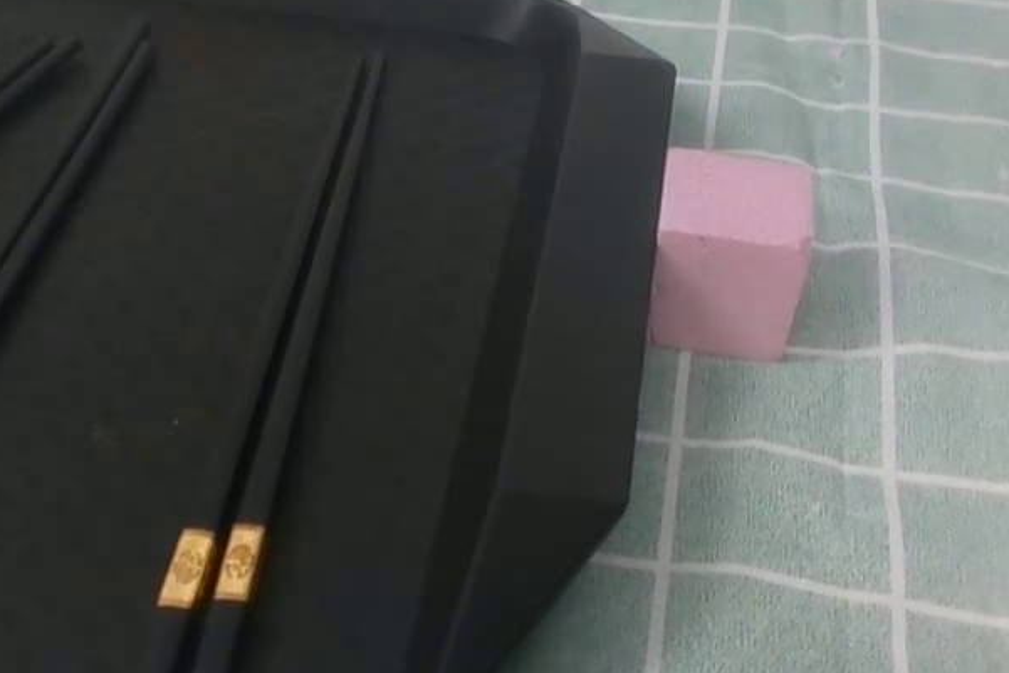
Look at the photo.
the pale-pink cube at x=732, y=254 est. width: 3.5 centimeters
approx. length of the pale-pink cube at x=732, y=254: 5.0 centimeters
